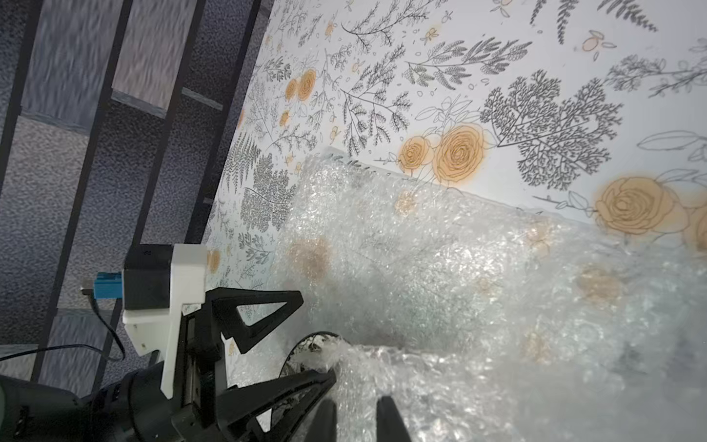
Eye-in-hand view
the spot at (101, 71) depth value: 50.9 centimeters.
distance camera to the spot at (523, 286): 18.5 centimeters.
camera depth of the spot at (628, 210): 15.8 centimeters.
